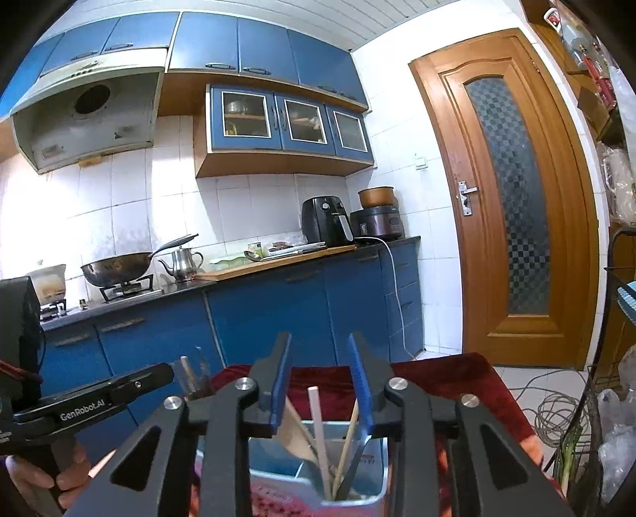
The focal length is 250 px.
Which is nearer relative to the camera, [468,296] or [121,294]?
[121,294]

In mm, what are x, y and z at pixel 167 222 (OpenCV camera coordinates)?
(-753, -268, 1028)

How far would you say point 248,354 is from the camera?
2.561 ft

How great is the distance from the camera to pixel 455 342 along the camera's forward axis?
1356mm

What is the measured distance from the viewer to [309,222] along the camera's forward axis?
1.285 metres

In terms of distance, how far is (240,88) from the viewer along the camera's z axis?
912 millimetres

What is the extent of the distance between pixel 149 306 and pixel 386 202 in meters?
1.299

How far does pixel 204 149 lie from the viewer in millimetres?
906

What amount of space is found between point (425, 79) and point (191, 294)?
5.236ft

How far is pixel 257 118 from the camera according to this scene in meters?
0.993

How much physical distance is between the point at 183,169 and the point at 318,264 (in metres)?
0.892

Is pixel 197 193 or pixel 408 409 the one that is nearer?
pixel 408 409

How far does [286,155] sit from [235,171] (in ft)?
0.958

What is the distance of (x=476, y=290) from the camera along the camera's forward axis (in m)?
1.112

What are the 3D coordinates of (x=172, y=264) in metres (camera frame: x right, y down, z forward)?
(-0.697, -0.057, 1.016)

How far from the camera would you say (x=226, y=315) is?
2.423 ft

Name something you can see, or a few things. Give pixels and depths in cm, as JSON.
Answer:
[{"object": "white chopstick", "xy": [318, 422], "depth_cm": 16.4}, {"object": "wooden spoon", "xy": [296, 426], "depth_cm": 17.1}]

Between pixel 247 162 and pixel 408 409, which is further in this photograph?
pixel 247 162
